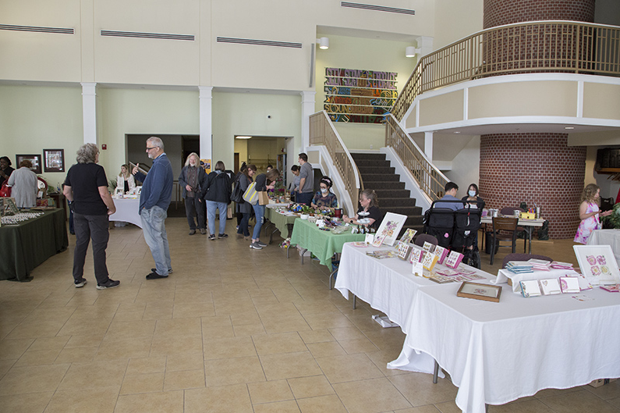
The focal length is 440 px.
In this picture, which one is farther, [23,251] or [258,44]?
[258,44]

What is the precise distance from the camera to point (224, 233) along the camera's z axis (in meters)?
9.49

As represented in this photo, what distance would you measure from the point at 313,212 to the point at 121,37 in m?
7.88

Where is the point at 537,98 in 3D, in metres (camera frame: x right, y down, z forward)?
(4.21, -1.99, 8.11)

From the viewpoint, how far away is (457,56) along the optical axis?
30.8 ft

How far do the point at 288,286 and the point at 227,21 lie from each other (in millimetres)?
8845

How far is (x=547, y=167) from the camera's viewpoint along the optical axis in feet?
32.9

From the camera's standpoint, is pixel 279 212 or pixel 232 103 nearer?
pixel 279 212

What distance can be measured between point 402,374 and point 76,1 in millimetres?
12082

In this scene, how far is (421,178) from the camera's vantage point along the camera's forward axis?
10.1 metres

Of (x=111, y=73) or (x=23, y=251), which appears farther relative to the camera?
(x=111, y=73)

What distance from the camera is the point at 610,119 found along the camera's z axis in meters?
8.17

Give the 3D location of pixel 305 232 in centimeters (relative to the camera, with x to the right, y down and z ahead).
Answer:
(-7, 39, 659)

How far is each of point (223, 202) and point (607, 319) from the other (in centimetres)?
717

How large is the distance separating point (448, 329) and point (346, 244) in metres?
2.28

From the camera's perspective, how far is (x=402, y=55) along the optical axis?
14.2m

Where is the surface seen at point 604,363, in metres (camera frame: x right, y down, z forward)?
(1.99, 1.06, 2.98)

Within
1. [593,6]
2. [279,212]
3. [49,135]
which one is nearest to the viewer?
[279,212]

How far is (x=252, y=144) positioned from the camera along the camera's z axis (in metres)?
18.2

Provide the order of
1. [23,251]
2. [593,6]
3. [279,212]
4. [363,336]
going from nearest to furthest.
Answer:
1. [363,336]
2. [23,251]
3. [279,212]
4. [593,6]

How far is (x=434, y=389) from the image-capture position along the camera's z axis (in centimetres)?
330

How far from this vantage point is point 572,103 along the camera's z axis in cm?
804

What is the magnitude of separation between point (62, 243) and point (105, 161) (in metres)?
5.08
